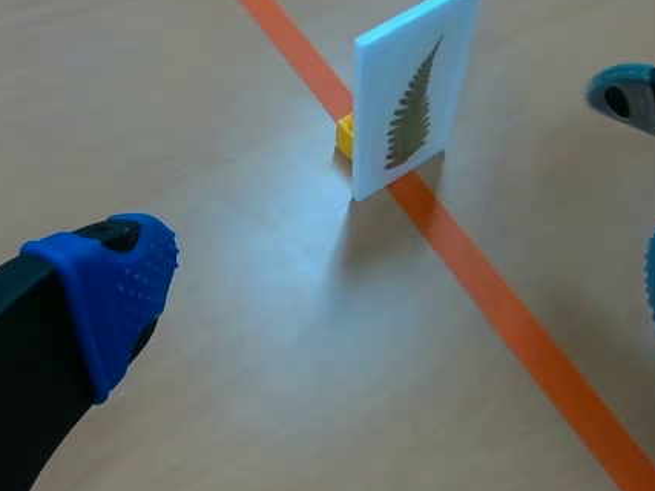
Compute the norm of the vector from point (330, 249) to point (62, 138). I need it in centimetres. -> 14.7
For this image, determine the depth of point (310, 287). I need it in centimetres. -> 27.9
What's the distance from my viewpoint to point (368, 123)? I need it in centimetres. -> 24.7
